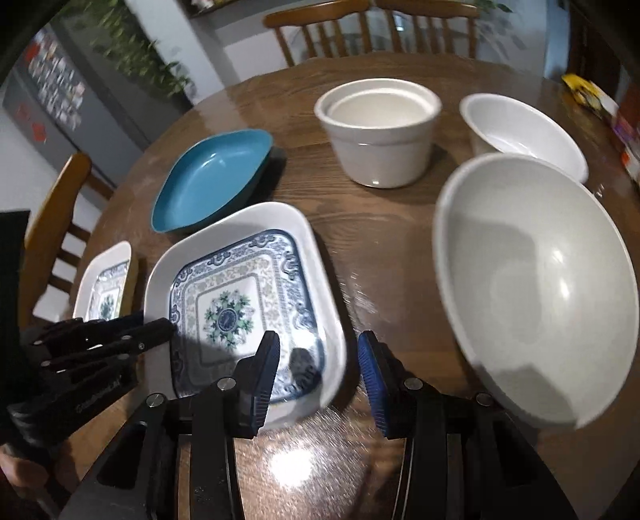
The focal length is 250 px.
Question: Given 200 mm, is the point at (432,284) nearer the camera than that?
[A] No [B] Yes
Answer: B

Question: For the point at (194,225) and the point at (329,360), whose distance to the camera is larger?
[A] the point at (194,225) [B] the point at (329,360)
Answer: A

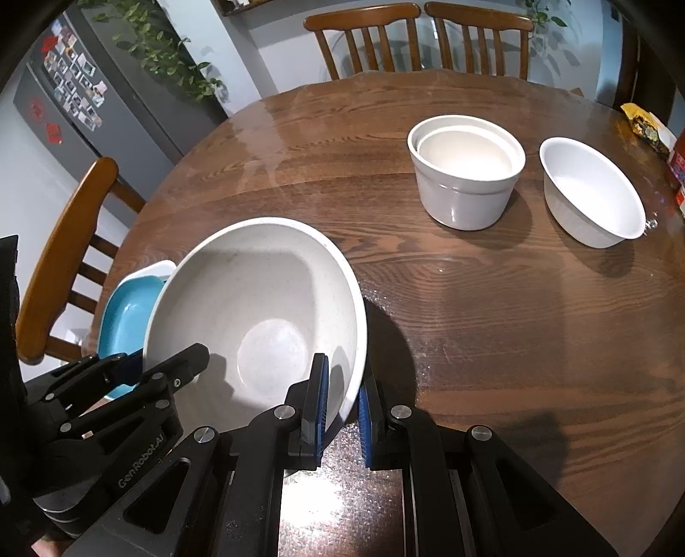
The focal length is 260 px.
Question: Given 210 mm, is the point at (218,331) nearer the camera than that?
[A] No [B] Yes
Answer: B

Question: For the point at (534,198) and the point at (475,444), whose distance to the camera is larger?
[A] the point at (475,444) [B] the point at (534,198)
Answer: B

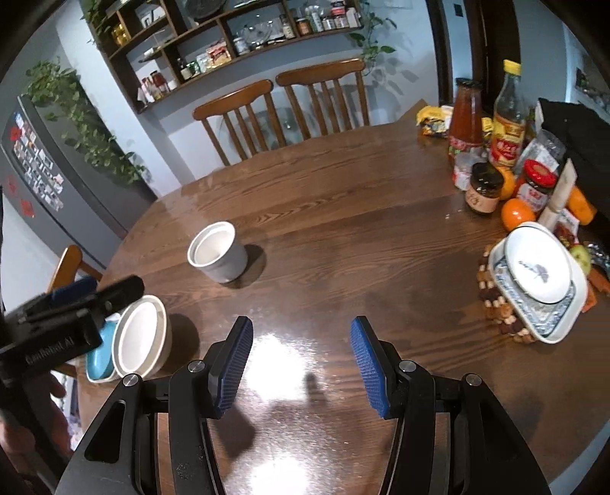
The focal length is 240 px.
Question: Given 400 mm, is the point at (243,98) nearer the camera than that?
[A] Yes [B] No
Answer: B

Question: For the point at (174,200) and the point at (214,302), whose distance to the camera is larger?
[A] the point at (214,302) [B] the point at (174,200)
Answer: B

